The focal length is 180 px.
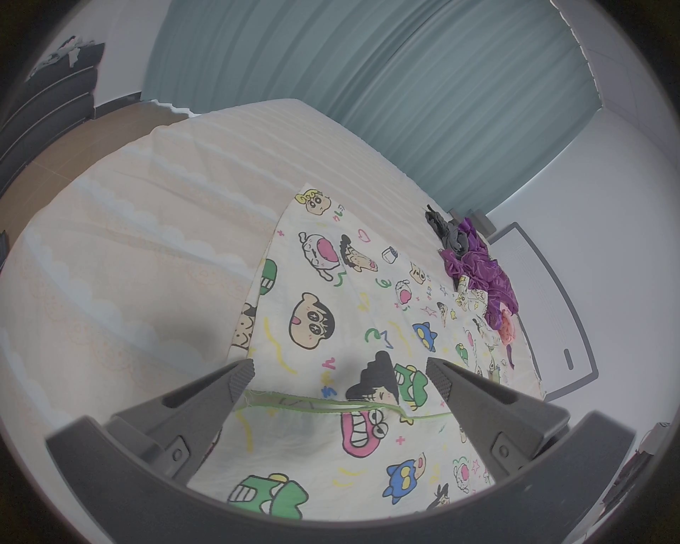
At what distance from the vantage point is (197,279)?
0.364ft

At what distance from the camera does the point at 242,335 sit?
0.108 meters

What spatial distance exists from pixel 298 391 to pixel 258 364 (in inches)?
1.21

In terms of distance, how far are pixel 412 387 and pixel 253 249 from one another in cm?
19.6

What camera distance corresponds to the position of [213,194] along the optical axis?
0.512ft

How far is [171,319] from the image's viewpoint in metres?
0.088

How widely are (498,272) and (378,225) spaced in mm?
496

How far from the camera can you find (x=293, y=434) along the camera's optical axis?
0.085 meters

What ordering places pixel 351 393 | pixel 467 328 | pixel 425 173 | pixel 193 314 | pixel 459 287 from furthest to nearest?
pixel 425 173 → pixel 459 287 → pixel 467 328 → pixel 351 393 → pixel 193 314

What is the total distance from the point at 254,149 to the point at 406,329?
0.336m

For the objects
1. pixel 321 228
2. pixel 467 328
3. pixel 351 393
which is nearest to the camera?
pixel 351 393

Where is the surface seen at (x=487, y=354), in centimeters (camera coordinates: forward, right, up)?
(30.7, 32.2, -17.9)

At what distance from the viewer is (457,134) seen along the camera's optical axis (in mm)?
1030

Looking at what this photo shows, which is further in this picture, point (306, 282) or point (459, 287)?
point (459, 287)

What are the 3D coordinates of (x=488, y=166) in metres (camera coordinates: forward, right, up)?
(1.188, 1.319, 0.926)

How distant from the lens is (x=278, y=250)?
16.1 cm

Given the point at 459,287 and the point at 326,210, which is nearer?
the point at 326,210

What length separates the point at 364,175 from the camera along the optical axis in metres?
0.467

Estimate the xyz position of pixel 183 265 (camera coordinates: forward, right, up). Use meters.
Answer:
(0.110, -0.113, 0.005)

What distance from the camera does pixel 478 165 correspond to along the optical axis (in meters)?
1.197

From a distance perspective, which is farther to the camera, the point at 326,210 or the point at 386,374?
the point at 326,210

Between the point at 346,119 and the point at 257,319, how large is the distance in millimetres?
1414

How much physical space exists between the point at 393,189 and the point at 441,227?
21.7 centimetres
